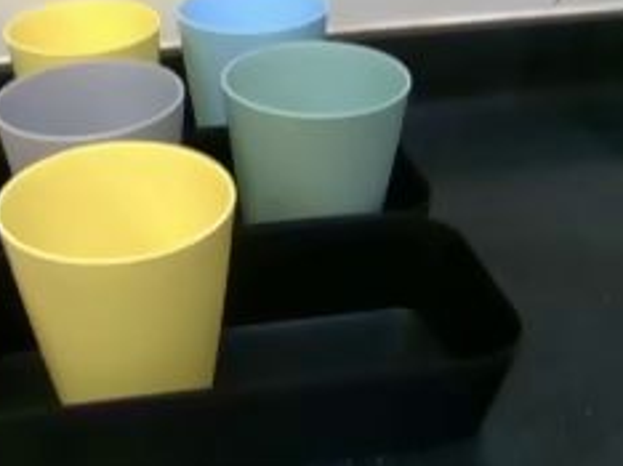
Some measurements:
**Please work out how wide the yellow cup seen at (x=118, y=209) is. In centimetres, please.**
6.3 cm, roughly.

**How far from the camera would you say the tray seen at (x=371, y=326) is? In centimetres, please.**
I'd say 34.9 cm.

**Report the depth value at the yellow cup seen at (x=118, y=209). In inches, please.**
Estimated at 11.9 in.

